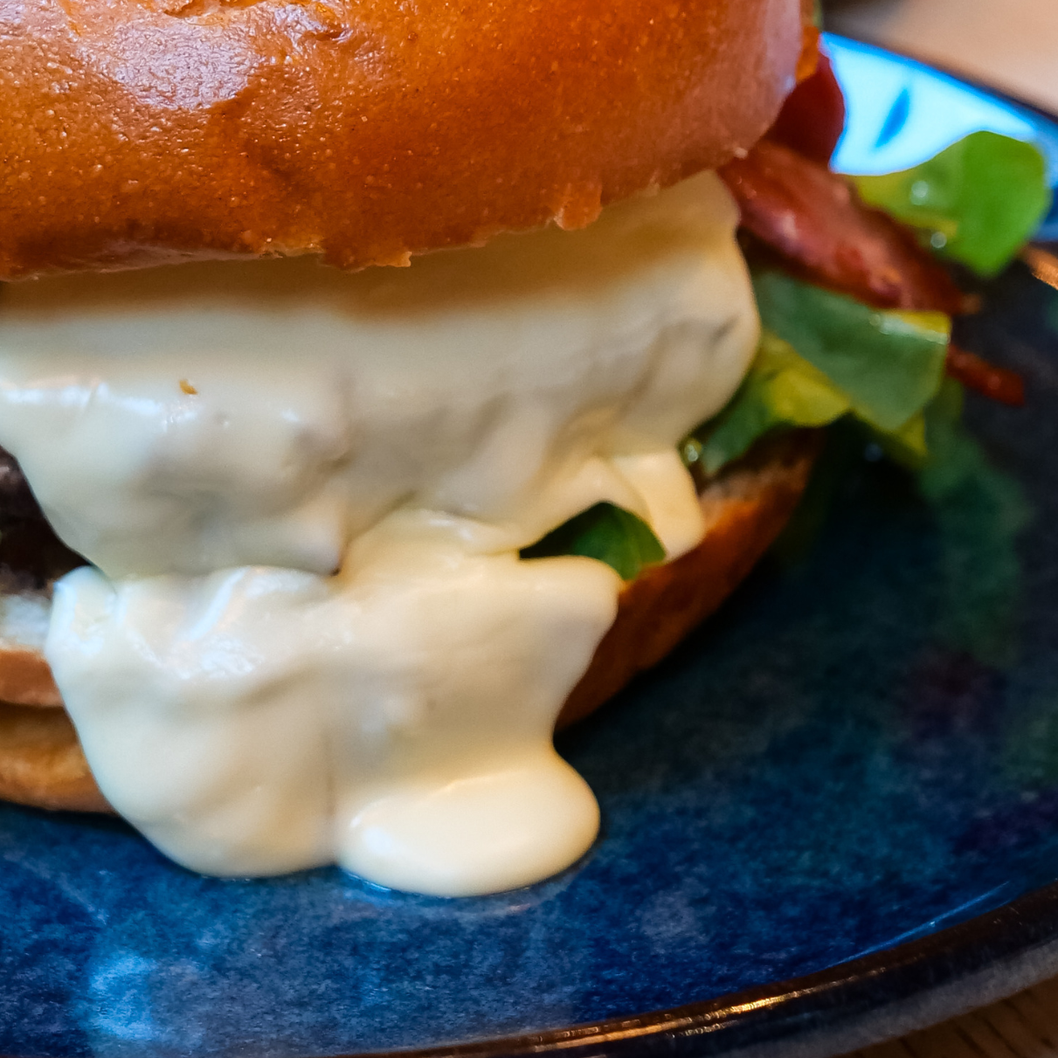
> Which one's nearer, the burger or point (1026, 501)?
burger
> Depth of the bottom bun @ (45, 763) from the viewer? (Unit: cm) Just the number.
34.0
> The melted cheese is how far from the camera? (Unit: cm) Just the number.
34.0
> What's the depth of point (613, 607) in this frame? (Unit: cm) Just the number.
34.3
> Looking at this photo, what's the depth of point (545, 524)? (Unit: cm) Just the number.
34.5
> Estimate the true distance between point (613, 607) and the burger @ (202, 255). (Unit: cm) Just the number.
5.6
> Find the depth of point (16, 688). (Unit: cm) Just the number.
33.9
